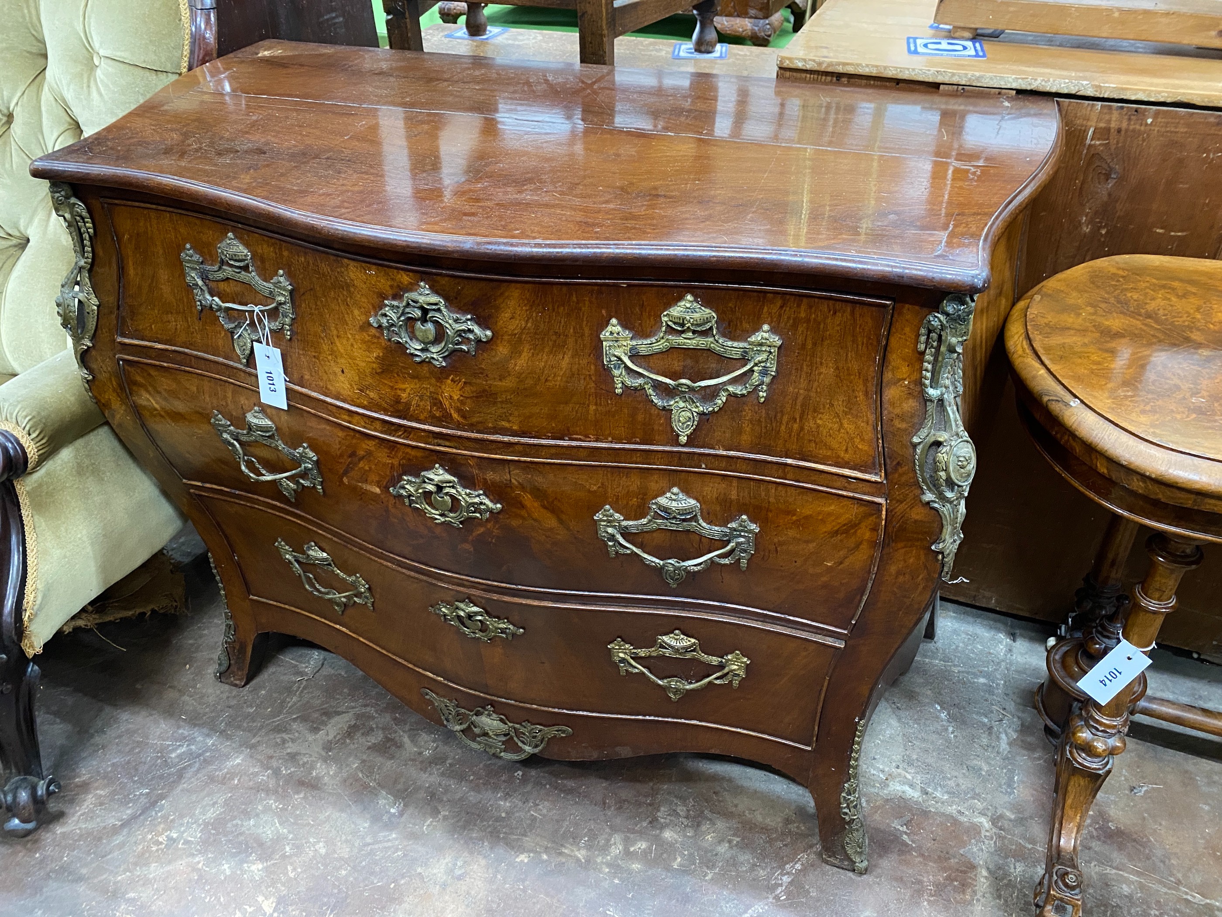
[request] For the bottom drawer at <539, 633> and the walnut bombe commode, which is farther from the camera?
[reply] bottom drawer
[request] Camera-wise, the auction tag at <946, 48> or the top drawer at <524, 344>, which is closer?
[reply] top drawer
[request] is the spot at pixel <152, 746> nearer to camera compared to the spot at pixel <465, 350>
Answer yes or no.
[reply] no
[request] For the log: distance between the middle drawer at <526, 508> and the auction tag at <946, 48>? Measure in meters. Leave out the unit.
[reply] 0.85
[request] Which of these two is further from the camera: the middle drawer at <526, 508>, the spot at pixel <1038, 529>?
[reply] spot at pixel <1038, 529>
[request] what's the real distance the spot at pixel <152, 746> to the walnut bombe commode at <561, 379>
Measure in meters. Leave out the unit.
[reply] 1.02
